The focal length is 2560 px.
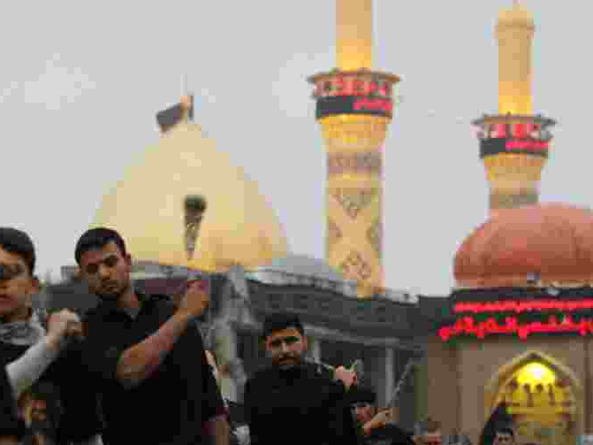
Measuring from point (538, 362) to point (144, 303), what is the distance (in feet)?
216

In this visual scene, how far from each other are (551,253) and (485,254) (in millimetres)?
1984

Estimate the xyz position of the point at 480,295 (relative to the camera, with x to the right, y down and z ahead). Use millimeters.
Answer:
(5417, 2162, 75513)

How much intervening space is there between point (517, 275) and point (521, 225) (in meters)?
1.79

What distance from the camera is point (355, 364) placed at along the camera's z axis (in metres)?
14.0

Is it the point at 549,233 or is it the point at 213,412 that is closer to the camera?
the point at 213,412

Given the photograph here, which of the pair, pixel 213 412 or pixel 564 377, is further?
pixel 564 377

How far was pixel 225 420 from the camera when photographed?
9226 millimetres

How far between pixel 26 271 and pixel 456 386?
6791cm

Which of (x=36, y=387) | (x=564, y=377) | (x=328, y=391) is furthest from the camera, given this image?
(x=564, y=377)

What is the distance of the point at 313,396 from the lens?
36.1 ft

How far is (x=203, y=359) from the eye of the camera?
9001mm

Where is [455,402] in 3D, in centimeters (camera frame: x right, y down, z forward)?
(466, 526, 7504)

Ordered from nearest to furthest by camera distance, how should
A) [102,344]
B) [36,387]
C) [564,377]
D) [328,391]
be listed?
[36,387], [102,344], [328,391], [564,377]

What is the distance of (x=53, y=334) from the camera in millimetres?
7074

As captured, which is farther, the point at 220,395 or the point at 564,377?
the point at 564,377

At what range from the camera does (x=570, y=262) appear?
76750mm

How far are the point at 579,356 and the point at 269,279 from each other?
10.4 m

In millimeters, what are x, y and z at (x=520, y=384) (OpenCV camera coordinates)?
(6523, 4719, 74760)

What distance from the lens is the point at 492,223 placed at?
258 ft

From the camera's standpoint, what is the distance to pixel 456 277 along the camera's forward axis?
78.8 m

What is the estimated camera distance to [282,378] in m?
11.1

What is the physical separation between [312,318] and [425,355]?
4.56m
